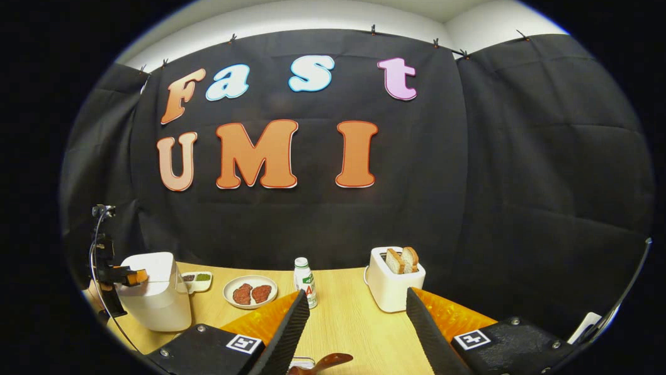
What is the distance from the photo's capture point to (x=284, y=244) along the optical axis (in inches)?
33.04

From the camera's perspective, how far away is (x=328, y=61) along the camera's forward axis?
762mm

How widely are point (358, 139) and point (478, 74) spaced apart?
2.647 feet

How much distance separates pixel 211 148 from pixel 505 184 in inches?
49.68

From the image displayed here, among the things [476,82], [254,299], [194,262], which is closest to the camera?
[254,299]

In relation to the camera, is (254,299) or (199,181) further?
(199,181)

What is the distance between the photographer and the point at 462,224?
80.7 centimetres

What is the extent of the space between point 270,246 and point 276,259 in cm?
7.9

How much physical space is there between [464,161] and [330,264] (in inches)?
34.13

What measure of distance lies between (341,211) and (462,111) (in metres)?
0.839

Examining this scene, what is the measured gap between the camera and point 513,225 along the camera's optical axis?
0.511m

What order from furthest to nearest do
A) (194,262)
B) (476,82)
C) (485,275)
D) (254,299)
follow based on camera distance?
(194,262)
(476,82)
(485,275)
(254,299)

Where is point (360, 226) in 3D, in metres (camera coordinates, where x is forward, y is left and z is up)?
(0.849, -0.118, -0.192)

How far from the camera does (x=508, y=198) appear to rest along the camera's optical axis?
1.843 feet

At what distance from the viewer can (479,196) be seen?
2.354 feet

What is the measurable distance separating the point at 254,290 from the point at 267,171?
52.4cm

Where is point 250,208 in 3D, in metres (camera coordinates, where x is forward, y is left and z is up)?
(0.814, 0.357, -0.098)

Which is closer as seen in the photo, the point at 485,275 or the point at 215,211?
the point at 485,275

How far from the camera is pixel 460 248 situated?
2.526 feet

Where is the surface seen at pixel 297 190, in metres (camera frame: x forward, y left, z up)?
(0.817, 0.147, -0.010)

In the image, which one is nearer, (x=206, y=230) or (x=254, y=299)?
(x=254, y=299)

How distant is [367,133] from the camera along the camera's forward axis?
0.806 m

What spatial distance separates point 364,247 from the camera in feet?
2.823
